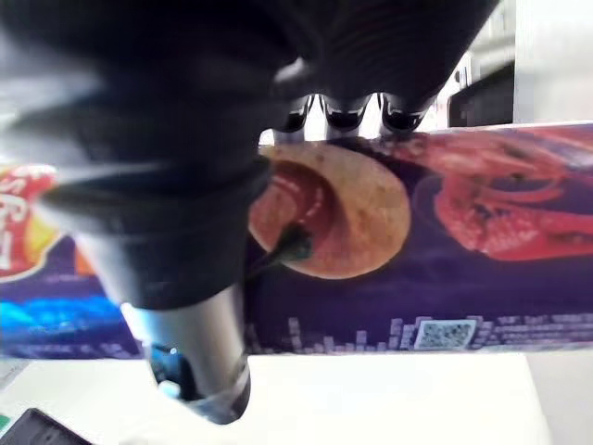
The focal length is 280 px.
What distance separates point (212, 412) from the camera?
3.14 inches

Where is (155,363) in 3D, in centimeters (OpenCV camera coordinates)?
(-3.4, 3.3, 7.2)

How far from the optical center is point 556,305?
8.0cm

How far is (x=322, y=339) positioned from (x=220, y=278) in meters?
0.039

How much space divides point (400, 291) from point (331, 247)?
24 millimetres

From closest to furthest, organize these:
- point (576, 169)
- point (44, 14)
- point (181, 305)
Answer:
point (44, 14) < point (181, 305) < point (576, 169)

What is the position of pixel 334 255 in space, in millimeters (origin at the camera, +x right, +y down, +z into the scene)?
(14, 7, 84)

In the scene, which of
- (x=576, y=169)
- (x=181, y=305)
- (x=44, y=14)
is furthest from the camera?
(x=576, y=169)

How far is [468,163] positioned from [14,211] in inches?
5.81

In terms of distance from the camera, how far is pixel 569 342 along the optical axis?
3.31 inches

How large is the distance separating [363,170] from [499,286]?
2.06 inches

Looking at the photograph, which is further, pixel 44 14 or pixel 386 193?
pixel 386 193

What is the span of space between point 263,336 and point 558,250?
0.089 meters

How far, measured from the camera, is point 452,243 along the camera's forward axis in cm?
8.3

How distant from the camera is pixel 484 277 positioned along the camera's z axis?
0.265ft

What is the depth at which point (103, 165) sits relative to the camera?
0.155 ft

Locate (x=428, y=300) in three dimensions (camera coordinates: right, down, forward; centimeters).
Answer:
(4.1, 2.0, 8.2)

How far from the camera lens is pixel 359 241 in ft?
0.277

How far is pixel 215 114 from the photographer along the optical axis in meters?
0.047

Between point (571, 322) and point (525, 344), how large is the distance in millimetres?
14

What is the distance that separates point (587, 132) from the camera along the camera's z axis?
3.65 inches

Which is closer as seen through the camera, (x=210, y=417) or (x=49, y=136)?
(x=49, y=136)

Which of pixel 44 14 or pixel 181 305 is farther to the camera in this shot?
pixel 181 305
